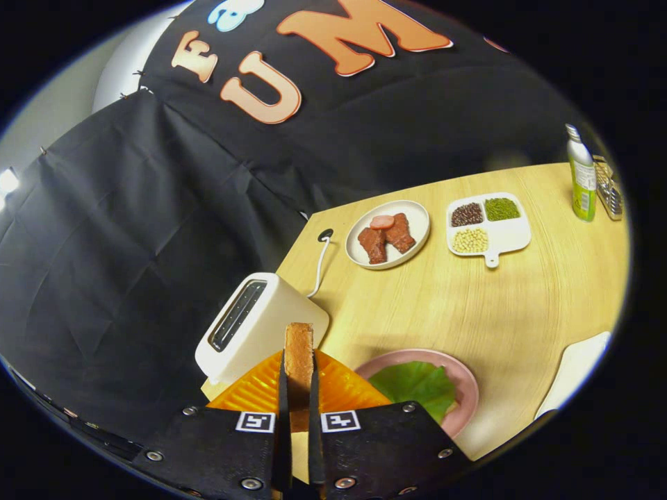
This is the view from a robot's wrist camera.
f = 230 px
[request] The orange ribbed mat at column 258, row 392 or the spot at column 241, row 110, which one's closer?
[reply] The orange ribbed mat at column 258, row 392
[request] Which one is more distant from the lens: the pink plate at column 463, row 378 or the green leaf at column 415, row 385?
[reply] The green leaf
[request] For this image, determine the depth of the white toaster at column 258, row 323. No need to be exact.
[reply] About 29 centimetres
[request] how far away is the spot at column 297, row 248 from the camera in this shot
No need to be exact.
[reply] About 73 centimetres
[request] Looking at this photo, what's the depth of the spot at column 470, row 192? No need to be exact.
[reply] About 45 centimetres
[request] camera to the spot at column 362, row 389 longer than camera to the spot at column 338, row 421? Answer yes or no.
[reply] Yes
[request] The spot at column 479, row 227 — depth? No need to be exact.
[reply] About 36 centimetres
